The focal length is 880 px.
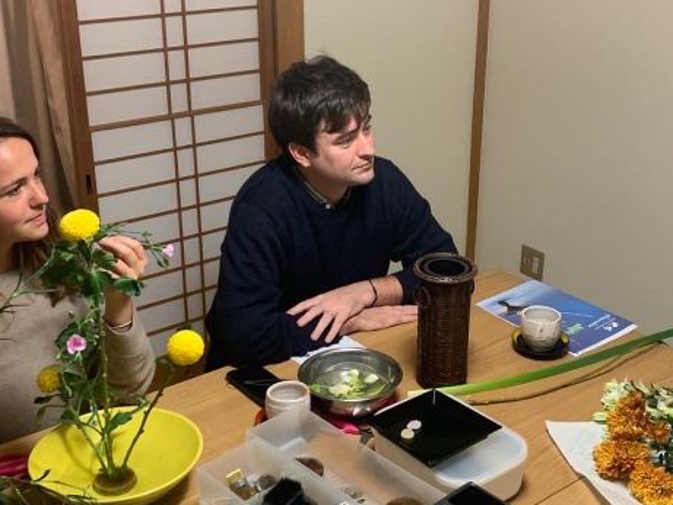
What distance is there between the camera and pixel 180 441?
1.51 m

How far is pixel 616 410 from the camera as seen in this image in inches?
60.4

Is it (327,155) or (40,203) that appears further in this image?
(327,155)

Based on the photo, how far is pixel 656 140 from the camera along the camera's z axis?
292cm

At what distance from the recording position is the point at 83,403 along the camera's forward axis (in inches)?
61.3

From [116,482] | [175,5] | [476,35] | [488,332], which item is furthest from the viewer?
[476,35]

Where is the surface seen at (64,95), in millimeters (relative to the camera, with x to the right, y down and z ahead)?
(-810, -473, 2708)

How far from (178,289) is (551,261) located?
1.45 metres

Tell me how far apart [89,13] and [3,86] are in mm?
365

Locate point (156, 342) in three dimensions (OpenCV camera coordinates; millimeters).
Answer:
(-645, 323, 3285)

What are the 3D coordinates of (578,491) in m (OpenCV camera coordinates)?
(0.40, 0.39, 1.45)

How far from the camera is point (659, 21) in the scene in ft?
9.23

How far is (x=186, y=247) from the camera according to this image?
3.23 m

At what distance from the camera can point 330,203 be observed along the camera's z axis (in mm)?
2204

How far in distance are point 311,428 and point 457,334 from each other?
14.9 inches

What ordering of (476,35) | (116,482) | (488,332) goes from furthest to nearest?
(476,35), (488,332), (116,482)

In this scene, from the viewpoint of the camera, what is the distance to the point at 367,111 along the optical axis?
2.11m

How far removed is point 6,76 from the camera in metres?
2.83

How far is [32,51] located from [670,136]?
80.1 inches

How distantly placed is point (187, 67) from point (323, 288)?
1133mm

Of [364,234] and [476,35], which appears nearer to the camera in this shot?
[364,234]

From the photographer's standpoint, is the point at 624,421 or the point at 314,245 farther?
the point at 314,245

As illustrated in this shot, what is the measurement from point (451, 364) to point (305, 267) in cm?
58
